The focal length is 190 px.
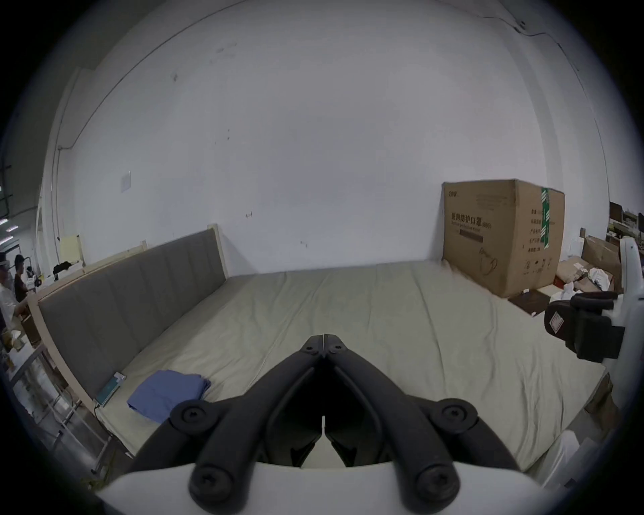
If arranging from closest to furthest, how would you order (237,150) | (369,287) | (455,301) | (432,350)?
1. (432,350)
2. (455,301)
3. (369,287)
4. (237,150)

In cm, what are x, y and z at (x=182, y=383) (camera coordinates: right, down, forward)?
(-37.3, 33.6, 34.7)

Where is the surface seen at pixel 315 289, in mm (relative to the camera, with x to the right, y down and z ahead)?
(-31, 152, 909)

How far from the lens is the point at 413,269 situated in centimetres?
100.1

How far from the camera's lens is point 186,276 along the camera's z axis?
2.710 ft

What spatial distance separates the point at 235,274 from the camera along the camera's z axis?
127.5cm

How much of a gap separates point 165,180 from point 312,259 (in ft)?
4.403

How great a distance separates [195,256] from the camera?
91.6 cm

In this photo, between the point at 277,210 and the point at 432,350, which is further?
the point at 277,210

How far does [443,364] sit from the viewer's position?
1.239 ft

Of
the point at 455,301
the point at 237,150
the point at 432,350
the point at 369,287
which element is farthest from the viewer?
the point at 237,150

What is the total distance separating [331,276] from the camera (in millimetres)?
1054

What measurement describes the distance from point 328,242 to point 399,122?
896 mm

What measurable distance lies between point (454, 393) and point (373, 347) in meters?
0.260

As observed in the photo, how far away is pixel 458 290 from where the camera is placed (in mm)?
708

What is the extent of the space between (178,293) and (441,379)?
3.545ft

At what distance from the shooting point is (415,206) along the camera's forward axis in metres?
1.075

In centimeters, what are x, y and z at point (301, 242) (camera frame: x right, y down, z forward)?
(-13.0, -9.9, 118.5)

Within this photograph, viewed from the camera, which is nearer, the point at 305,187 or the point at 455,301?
the point at 455,301

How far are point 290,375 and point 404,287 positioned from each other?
850 mm

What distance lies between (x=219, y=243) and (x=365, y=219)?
97.7 centimetres

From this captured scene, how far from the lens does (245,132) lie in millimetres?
994

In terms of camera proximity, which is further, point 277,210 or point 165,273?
point 277,210
